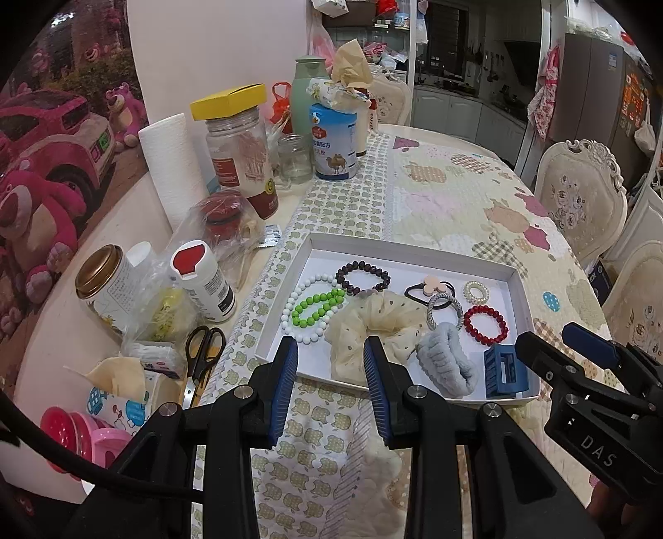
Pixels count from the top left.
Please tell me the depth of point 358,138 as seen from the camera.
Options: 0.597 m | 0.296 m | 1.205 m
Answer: 0.597 m
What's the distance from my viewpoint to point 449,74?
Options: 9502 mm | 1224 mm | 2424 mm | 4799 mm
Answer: 2424 mm
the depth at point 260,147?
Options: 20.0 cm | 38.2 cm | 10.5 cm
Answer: 38.2 cm
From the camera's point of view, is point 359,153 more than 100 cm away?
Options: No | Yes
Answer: No
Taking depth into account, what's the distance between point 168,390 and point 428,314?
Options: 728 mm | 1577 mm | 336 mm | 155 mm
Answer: 336 mm
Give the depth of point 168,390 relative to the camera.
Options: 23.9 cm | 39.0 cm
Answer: 23.9 cm
